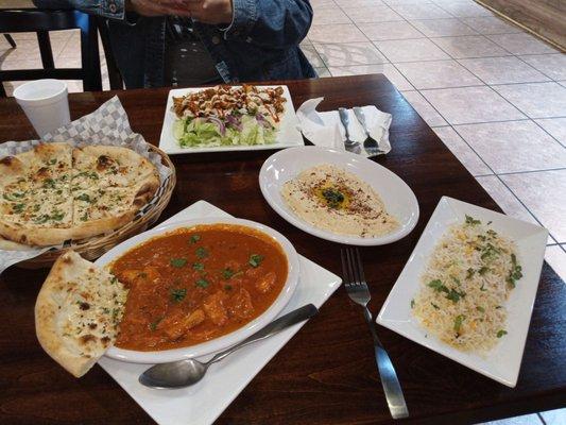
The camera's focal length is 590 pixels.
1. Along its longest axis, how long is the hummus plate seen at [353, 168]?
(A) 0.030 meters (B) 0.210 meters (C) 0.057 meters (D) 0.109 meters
(B)
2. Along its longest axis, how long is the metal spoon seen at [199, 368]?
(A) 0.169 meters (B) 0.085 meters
(A)
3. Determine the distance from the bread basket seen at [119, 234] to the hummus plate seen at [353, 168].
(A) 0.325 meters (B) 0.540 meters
(A)
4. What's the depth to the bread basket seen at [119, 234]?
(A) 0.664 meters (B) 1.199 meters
(A)
